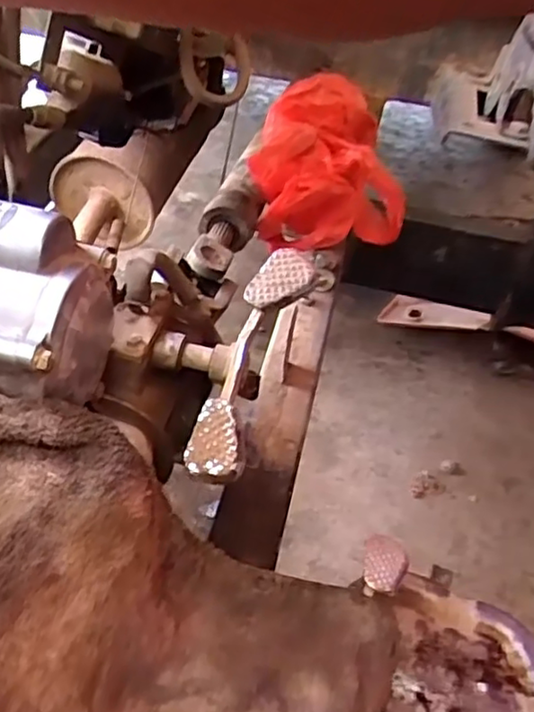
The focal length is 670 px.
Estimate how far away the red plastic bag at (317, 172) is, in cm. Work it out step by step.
Edge pixels: (326, 73), (326, 248)
True size ≈ 16.3 cm
Size in the image = 248 - 73 = 175 px
Depth = focal length · true size / size in the image = 670 · 16.3 / 175 = 62.4 cm
